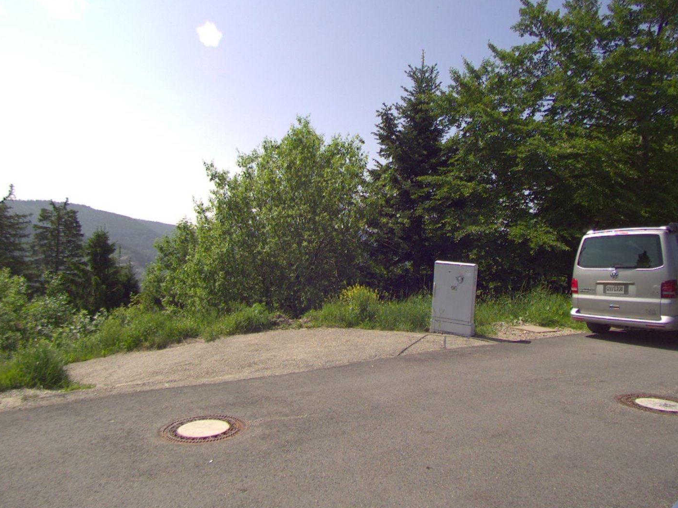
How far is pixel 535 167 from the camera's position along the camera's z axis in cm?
1335

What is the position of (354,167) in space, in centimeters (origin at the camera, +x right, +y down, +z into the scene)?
(43, -237, 1359)

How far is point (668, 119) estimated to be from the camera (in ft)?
39.9

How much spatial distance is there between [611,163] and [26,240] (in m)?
62.1

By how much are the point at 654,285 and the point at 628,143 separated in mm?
6910

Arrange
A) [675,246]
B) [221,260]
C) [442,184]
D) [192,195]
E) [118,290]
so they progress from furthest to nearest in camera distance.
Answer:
[118,290], [192,195], [442,184], [221,260], [675,246]

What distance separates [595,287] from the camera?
29.0 ft

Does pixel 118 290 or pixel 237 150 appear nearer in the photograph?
pixel 237 150

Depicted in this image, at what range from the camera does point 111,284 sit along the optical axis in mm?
32344

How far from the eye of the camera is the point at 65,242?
54.4 metres

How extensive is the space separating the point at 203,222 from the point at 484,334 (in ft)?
37.6

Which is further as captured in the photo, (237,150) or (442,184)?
(442,184)

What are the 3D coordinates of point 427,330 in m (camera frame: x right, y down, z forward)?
(1.71, 1.43, 9.37)

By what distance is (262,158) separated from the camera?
15070 millimetres

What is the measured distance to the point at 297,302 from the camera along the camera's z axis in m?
14.3

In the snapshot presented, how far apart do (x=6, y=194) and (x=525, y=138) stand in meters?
56.9

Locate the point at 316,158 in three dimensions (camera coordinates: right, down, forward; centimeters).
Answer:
(-76, -305, 1590)

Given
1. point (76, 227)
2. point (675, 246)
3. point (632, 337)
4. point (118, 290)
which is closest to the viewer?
point (675, 246)

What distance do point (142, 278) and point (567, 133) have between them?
74.2 feet

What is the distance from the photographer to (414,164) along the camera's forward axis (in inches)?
636

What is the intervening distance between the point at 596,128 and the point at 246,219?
1031 centimetres

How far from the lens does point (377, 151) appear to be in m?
17.9

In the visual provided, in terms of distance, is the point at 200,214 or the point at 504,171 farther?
the point at 200,214
